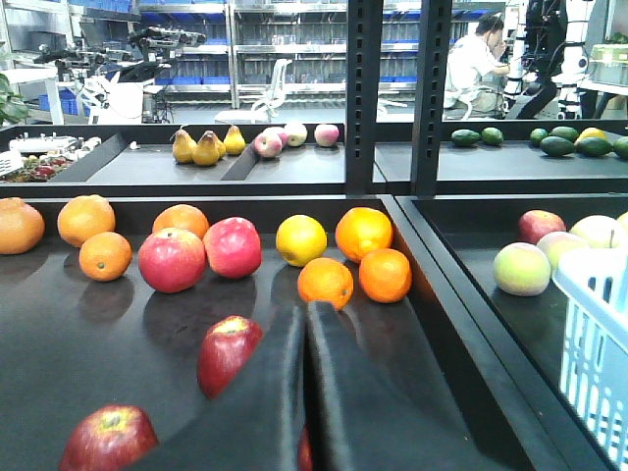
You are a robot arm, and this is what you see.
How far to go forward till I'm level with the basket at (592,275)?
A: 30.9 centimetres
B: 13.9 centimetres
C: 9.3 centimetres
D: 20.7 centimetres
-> A: 30.9 centimetres
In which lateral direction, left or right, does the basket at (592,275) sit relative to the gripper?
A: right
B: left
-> A: right
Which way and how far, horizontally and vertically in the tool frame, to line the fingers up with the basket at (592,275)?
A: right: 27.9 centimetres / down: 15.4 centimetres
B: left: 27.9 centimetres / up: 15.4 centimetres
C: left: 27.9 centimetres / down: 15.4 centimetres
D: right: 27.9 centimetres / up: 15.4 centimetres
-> A: right: 27.9 centimetres / down: 15.4 centimetres
